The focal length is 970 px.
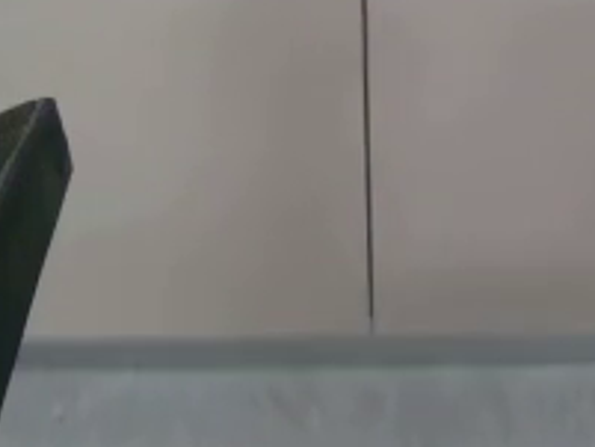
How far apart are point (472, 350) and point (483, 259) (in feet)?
0.592

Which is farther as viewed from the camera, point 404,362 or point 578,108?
point 404,362

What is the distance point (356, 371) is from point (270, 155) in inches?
12.66

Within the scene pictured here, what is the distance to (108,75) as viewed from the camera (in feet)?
2.192

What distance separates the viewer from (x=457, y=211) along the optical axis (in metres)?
0.748

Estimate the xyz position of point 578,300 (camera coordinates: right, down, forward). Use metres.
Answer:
(0.240, 0.067, 0.814)

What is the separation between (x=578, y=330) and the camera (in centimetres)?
84.3

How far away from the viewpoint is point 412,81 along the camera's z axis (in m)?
0.664

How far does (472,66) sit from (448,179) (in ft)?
0.341

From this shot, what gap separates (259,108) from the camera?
68.5 centimetres

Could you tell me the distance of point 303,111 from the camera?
2.250 feet

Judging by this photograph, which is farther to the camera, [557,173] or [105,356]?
[105,356]

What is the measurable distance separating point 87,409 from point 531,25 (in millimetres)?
567

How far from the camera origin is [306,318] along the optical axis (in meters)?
0.840

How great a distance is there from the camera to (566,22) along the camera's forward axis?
62.5 cm

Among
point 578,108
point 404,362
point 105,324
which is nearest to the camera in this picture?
point 578,108

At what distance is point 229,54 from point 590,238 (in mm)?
326

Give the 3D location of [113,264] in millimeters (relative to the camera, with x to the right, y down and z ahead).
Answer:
(-148, 35, 799)

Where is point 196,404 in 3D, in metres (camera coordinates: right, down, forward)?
(-0.095, 0.174, 0.943)

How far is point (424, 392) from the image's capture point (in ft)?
3.069

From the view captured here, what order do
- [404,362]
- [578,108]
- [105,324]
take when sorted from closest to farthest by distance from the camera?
[578,108] < [105,324] < [404,362]

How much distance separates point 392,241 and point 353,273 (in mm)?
48
